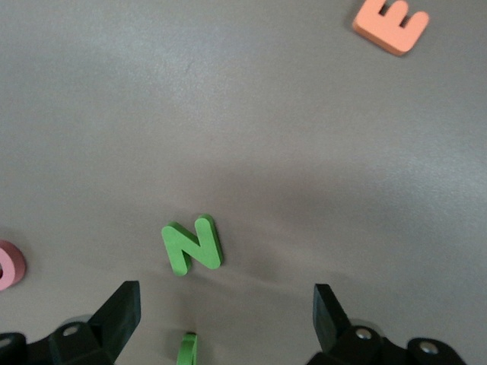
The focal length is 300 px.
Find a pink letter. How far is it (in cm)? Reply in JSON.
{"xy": [9, 265], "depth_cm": 17.9}
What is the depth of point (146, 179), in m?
0.172
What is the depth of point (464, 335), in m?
0.179
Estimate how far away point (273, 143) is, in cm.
16.4
